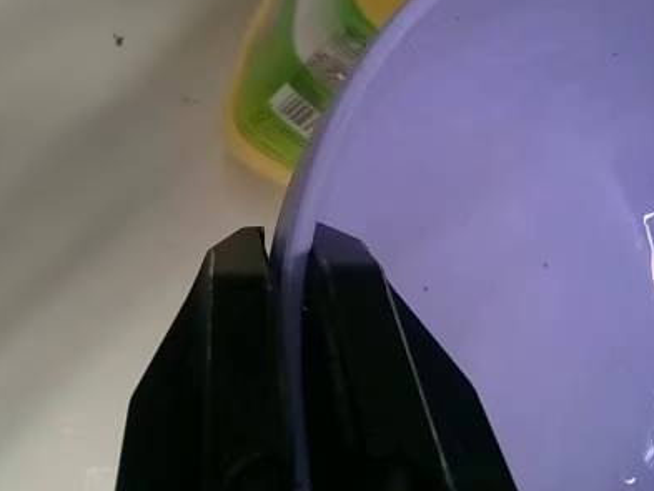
the point at (468, 478) vs the point at (556, 153) nearer camera	The point at (468, 478)
camera-to-bowl at (651, 288) distance	15.8 cm
deeper object, the wall at (287, 243) vs the point at (396, 217)	The point at (396, 217)
sensor-to-point at (245, 273) distance	7.6 cm
the point at (546, 388) z distance from camera	14.7 cm
